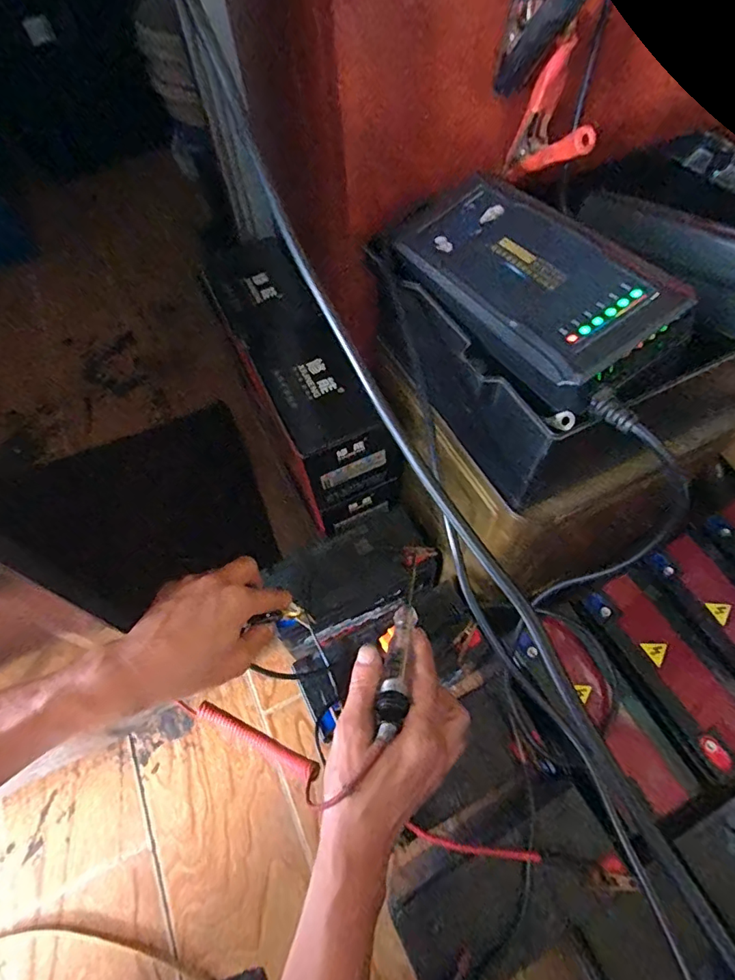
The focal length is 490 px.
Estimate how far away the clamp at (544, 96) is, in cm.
32.5
